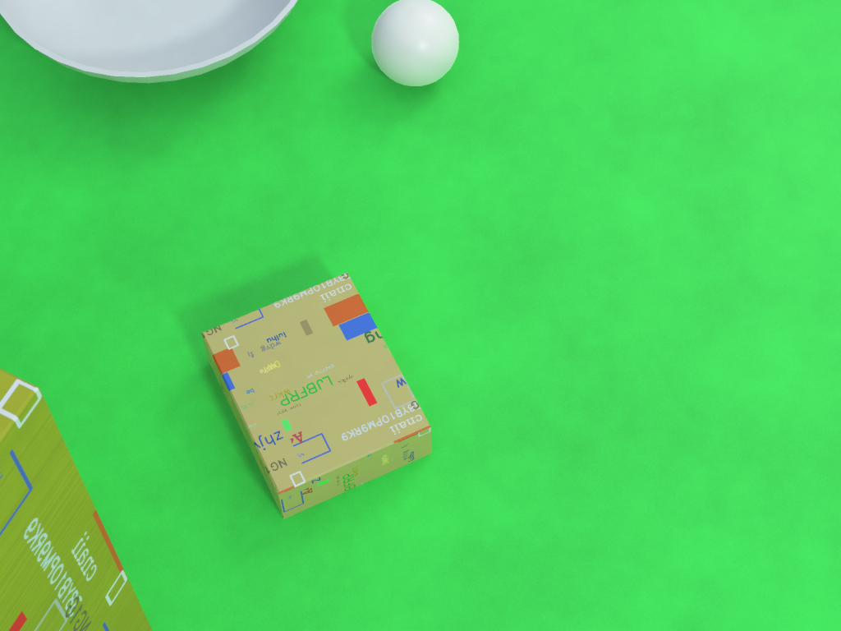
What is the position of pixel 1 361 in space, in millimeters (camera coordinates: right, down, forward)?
(-189, 21, 749)

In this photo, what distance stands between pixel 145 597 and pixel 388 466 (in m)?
0.12

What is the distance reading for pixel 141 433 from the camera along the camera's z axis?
730 millimetres

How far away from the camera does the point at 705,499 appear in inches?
27.97

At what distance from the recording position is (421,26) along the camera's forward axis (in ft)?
2.58

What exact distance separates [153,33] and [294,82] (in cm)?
7.7

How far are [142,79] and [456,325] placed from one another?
18.9 cm

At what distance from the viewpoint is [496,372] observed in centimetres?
74.2

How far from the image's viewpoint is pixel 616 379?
2.427 feet

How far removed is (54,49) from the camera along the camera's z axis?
808 millimetres

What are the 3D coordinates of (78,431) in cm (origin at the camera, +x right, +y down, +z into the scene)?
(-15.1, 5.1, 73.1)

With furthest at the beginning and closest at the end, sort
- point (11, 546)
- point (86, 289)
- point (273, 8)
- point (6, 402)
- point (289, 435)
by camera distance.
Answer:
point (273, 8) > point (86, 289) > point (289, 435) > point (11, 546) > point (6, 402)

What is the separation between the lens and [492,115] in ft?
2.67

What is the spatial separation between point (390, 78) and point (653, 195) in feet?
0.46

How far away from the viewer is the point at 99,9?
2.770ft

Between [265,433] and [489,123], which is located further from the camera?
[489,123]

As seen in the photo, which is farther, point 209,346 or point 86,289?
point 86,289
